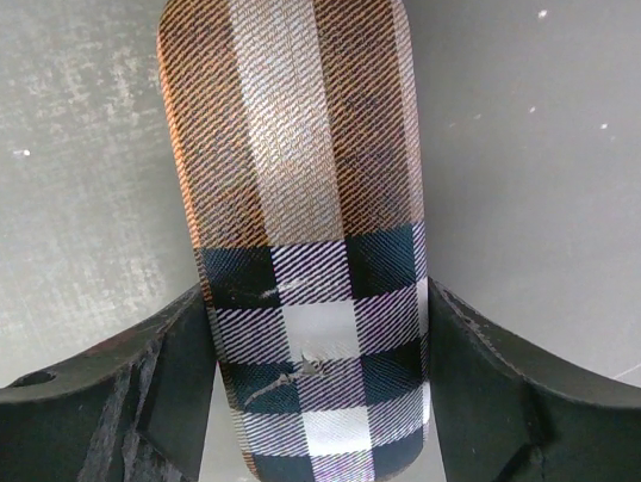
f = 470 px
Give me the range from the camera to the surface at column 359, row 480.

About 13.0 cm from the camera.

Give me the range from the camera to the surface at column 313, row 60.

About 10.1 cm from the camera.

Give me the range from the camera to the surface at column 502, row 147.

About 15.1 cm from the camera.

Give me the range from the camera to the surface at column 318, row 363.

About 11.9 cm from the camera.

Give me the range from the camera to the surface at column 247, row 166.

About 10.6 cm from the camera.

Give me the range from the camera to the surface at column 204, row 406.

About 12.3 cm from the camera.

